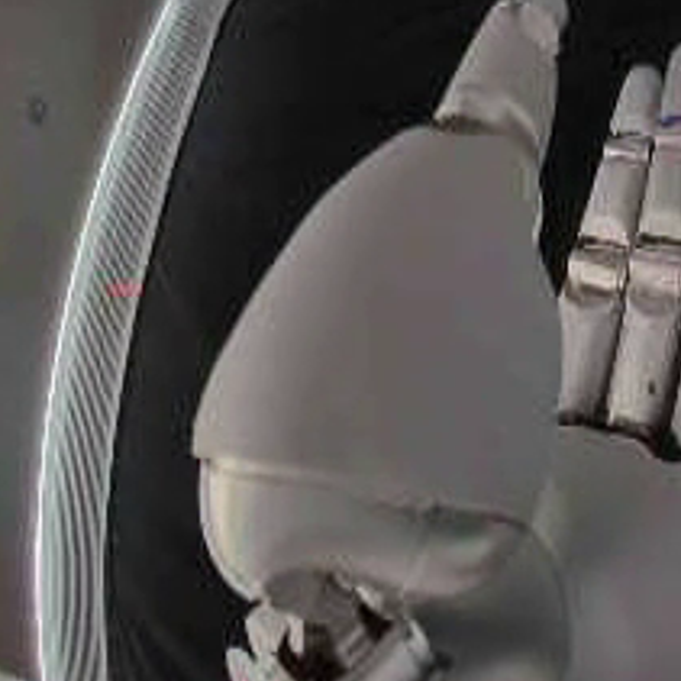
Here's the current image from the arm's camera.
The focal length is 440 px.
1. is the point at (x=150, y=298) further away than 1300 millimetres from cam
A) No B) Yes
B
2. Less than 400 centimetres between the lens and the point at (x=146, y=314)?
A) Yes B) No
A
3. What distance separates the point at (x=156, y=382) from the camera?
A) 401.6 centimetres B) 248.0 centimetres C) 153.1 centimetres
C
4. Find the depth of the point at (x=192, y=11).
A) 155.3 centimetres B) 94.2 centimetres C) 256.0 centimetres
A
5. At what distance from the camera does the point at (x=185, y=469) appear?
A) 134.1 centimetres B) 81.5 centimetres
A
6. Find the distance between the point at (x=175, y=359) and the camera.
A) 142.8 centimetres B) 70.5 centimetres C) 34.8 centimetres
A
